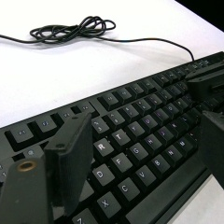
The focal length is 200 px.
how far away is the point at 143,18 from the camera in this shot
0.422 m.
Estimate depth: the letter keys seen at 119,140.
0.174 m.
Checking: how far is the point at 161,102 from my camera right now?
0.221 m.
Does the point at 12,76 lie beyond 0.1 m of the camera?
Yes.
